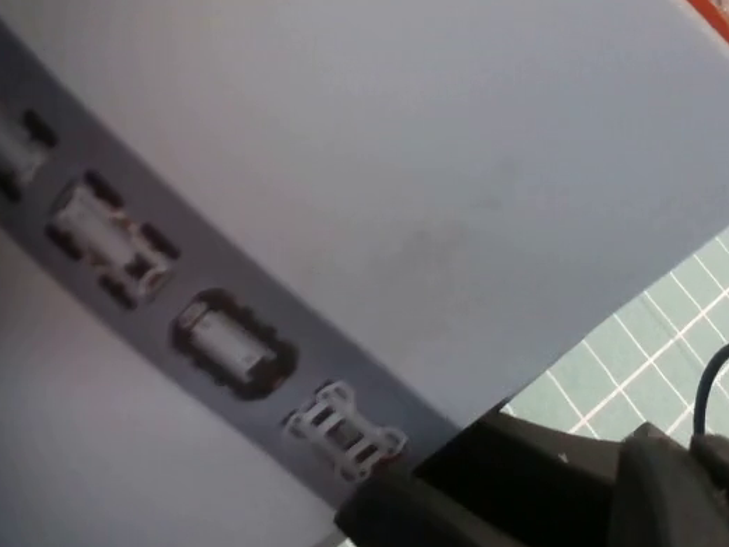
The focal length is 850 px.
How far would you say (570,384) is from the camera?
0.527m

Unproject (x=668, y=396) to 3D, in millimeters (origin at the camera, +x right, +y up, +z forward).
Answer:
(199, -81, 561)

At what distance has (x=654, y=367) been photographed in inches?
22.50

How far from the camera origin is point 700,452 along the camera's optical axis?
107 mm

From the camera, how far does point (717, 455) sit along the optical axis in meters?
0.106

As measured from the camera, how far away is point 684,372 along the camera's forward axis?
58.4 centimetres

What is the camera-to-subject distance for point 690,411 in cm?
56.3

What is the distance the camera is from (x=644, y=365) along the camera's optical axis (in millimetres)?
568

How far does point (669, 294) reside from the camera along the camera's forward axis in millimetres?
624

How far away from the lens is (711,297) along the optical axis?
64.9 cm
